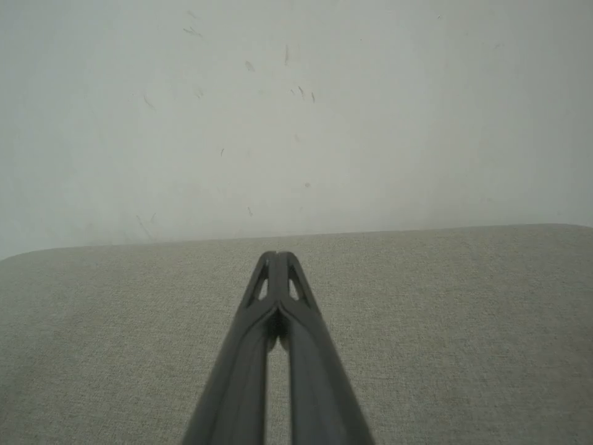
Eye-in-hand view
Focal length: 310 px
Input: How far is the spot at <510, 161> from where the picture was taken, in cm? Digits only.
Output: 51.5
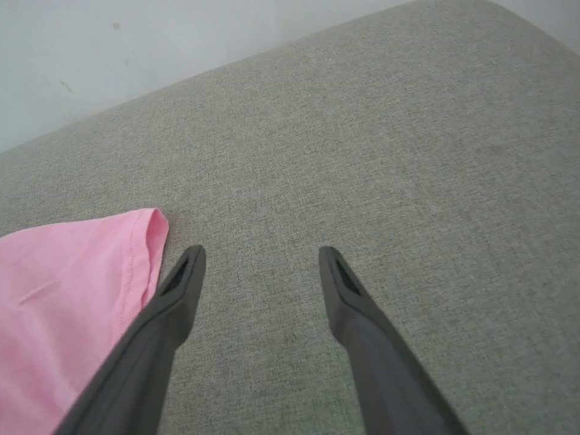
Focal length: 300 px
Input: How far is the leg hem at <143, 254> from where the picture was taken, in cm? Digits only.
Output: 19.3
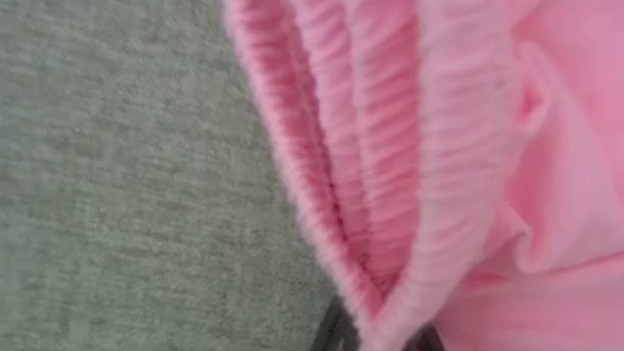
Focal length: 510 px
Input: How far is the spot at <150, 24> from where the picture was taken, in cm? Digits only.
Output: 10.1
